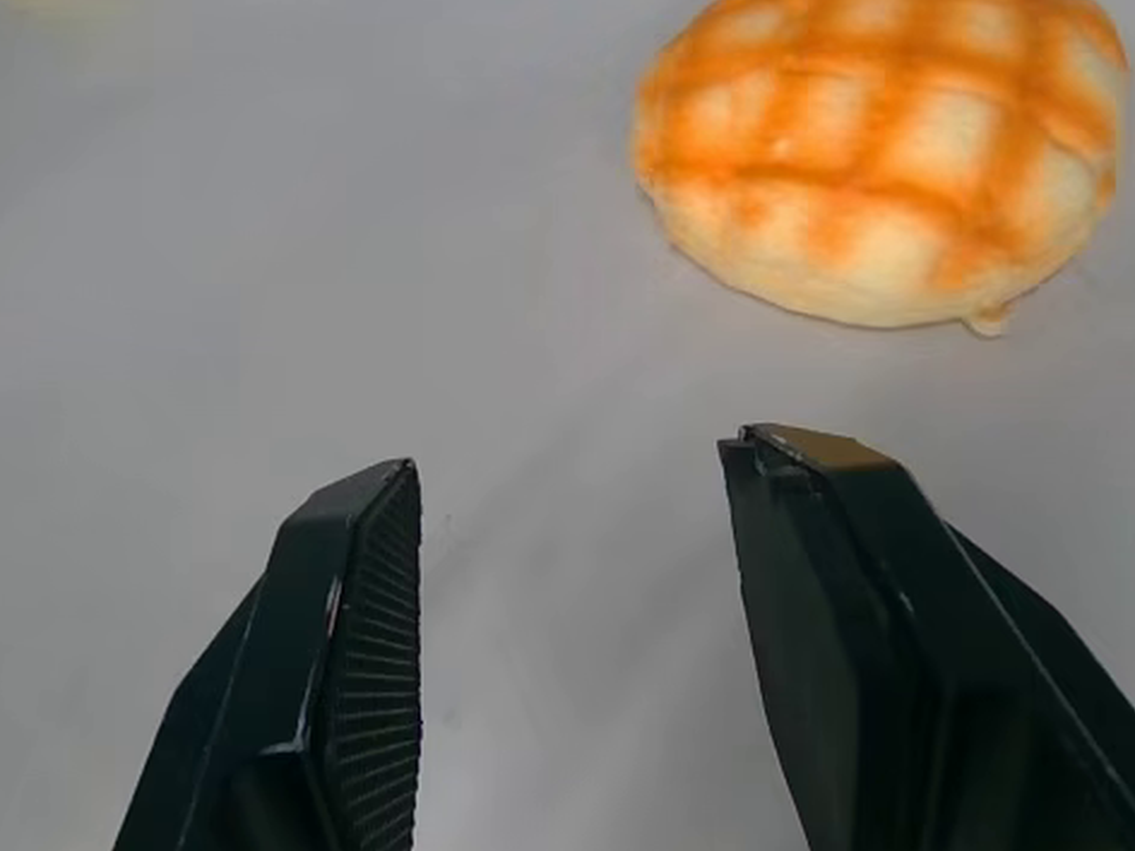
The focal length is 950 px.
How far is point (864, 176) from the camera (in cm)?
17.0
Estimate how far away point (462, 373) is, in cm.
19.2
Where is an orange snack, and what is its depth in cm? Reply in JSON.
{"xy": [876, 135], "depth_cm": 17.1}
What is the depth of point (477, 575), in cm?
16.6
